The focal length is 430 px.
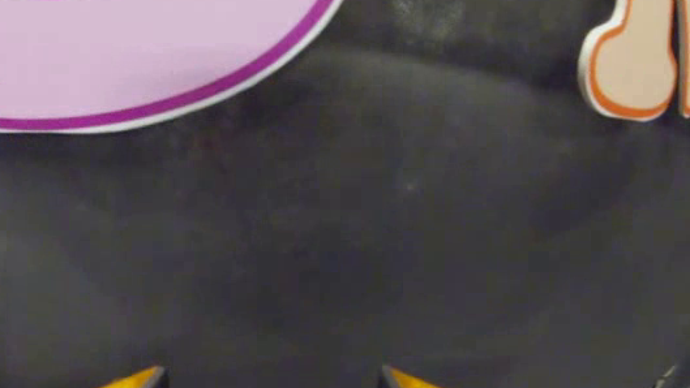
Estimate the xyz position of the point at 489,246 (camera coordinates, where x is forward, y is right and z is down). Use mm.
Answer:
(221, 79, 31)

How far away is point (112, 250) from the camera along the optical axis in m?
0.166

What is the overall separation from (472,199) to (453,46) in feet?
0.275

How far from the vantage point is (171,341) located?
19.8 cm

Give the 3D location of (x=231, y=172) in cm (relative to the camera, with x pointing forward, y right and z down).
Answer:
(16.5, -4.5, -1.0)

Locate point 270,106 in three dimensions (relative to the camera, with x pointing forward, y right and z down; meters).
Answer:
(0.157, -0.027, -0.039)

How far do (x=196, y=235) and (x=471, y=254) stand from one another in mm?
140

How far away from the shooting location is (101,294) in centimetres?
17.4

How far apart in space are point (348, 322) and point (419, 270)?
0.050m

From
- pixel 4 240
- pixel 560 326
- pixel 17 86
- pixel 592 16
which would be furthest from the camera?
pixel 560 326

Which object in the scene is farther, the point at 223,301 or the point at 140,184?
the point at 223,301

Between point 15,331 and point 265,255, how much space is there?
0.151 m

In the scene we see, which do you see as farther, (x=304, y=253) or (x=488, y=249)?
(x=488, y=249)

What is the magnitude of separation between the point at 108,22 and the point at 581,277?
1.031 feet

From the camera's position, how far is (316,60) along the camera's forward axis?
15.4cm

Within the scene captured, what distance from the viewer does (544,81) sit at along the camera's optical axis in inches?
7.16

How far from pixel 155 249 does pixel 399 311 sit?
0.135 m

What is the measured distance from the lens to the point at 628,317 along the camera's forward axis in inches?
12.51

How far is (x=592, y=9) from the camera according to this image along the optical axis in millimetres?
171

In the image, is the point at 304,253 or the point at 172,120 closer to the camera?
the point at 172,120

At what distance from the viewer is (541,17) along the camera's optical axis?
0.165 m

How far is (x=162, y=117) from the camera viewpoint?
0.147m

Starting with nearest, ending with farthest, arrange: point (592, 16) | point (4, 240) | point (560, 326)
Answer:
1. point (4, 240)
2. point (592, 16)
3. point (560, 326)
